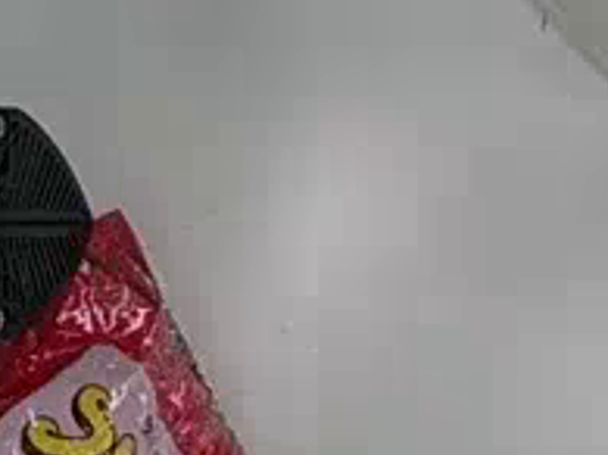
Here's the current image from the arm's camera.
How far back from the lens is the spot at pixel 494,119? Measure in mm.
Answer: 427 mm
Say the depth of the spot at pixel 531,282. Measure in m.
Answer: 0.41 m
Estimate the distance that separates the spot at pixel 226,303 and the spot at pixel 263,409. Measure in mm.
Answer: 45 mm
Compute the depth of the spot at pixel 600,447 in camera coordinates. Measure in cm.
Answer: 43 cm
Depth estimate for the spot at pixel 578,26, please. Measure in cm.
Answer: 52 cm
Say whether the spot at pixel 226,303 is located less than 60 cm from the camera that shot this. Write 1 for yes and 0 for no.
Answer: 1
